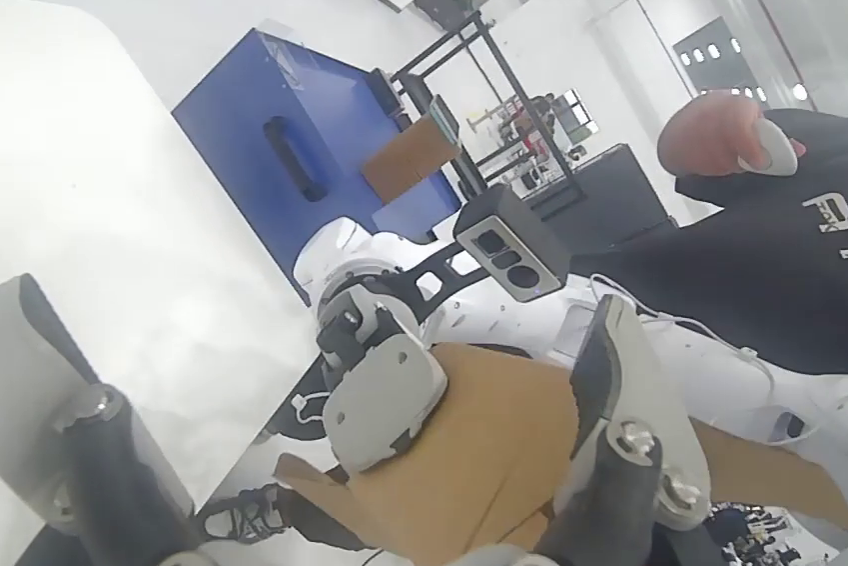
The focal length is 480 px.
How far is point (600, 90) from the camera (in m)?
6.894
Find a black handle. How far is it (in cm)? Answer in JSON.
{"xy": [277, 129], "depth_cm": 71.2}
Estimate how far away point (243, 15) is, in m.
2.779
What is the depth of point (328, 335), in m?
0.240
